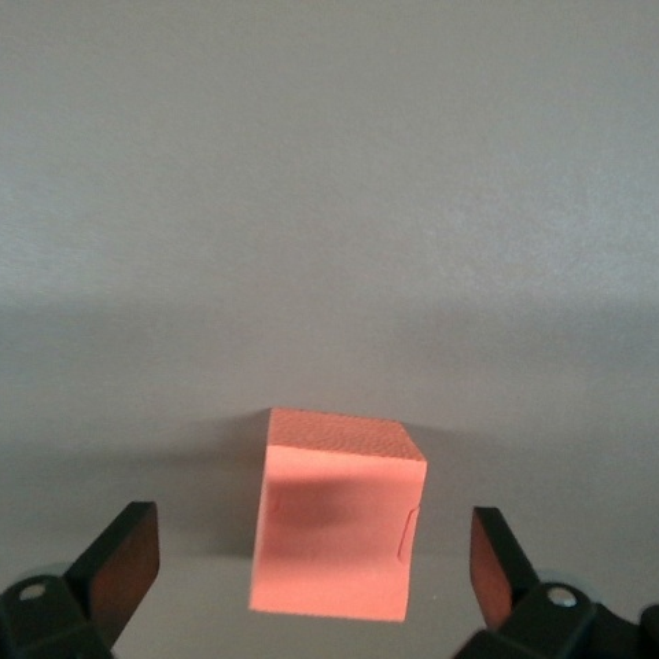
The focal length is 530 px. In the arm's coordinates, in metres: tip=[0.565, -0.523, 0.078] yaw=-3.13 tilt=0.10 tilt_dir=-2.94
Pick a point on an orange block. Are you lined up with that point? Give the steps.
Orange block: at (342, 483)
Spot straight below the gripper: (313, 508)
Error right in the image ≈ 0.011 m
Error up in the image ≈ 0.008 m
Image right, in the arm's axes = (cos(yaw), sin(yaw)) = (cos(-3.13), sin(-3.13)) = (-1.000, -0.012)
Image up, in the arm's axes = (-sin(yaw), cos(yaw)) = (0.012, -1.000)
Move = error right × image right + error up × image up = 0.011 × (-1.000, -0.012) + 0.008 × (0.012, -1.000) = (-0.011, -0.008) m
Target = tip + move = (0.565, -0.523) + (-0.011, -0.008) = (0.554, -0.531) m
Length of the move = √((-0.011)² + (-0.008)²) = 0.014 m
Lined up (within 0.02 m)? 0.014 < 0.02, so yes
